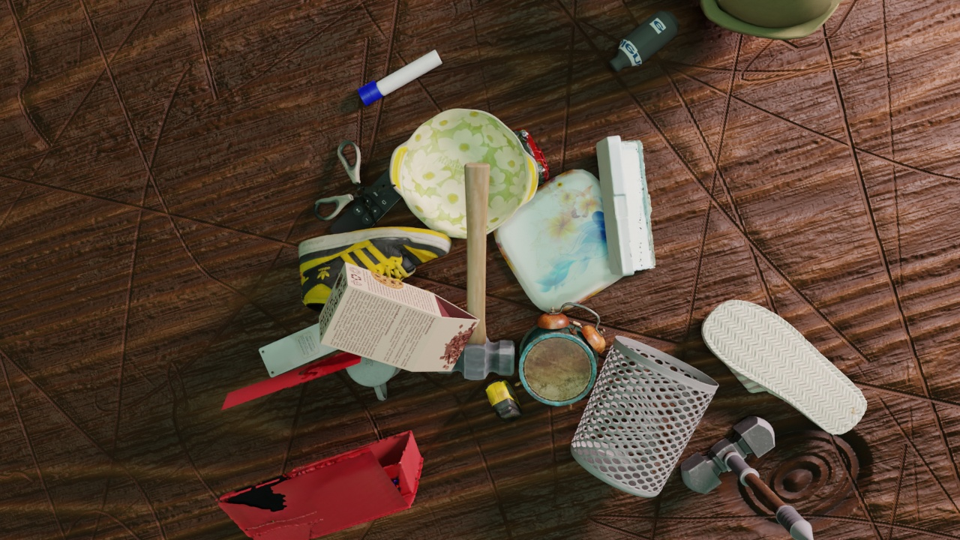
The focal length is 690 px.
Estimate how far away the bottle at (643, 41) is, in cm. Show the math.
Edge pixels: (612, 69), (675, 17)
True size parallel to the image plane ≈ 12.0 cm
Size in the image = √((675 - 612)² + (69 - 17)²) = 82 px
Distance from the camera = focal length × true size / size in the image = 690 × 12.0 / 82 = 101.0 cm
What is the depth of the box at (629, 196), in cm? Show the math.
Edge pixels: (617, 135), (633, 274)
True size parallel to the image plane ≈ 20.3 cm
Size in the image = √((633 - 617)² + (274 - 135)²) = 140 px
Distance from the camera = focal length × true size / size in the image = 690 × 20.3 / 140 = 100.0 cm
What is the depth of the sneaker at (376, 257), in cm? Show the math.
Edge pixels: (301, 292), (449, 238)
True size parallel to the image plane ≈ 23.2 cm
Size in the image = √((449 - 301)² + (292 - 238)²) = 158 px
Distance from the camera = focal length × true size / size in the image = 690 × 23.2 / 158 = 101.3 cm
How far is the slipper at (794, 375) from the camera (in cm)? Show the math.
Edge pixels: (717, 306), (850, 430)
True size parallel to the image plane ≈ 27.3 cm
Size in the image = √((850 - 717)² + (430 - 306)²) = 182 px
Distance from the camera = focal length × true size / size in the image = 690 × 27.3 / 182 = 103.5 cm
